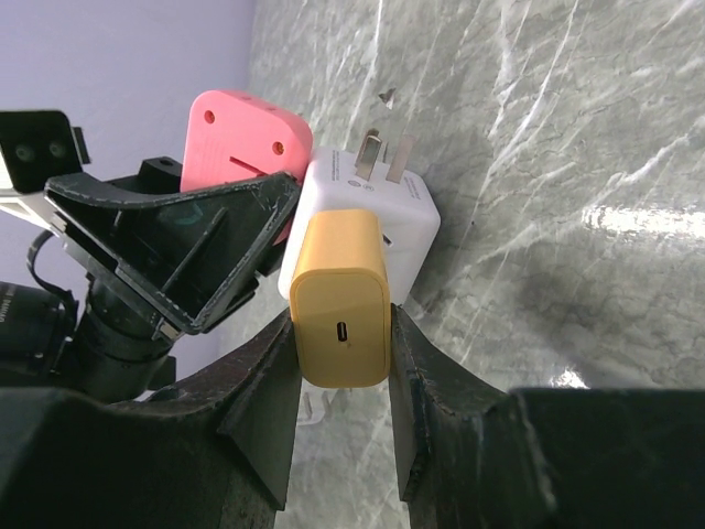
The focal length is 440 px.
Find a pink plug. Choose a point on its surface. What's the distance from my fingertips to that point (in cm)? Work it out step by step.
Where the fingertips would meet: at (344, 316), depth ≈ 14.9 cm
Pink plug: at (240, 138), depth ≈ 19.0 cm
Forward = object depth − fingertip depth = 19.0 − 14.9 = 4.1 cm
Right of the fingertips ≈ -4.7 cm
Down from the fingertips ≈ -7.3 cm
Total distance = √(forward² + right² + down²) = √(4.1² + (-4.7)² + (-7.3)²) = 9.6 cm
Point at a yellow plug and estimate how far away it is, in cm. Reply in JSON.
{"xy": [338, 294], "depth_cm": 11.7}
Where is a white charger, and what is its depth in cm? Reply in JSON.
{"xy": [344, 181], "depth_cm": 17.3}
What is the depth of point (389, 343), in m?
0.124
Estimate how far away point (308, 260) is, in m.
0.120
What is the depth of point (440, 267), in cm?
19.8
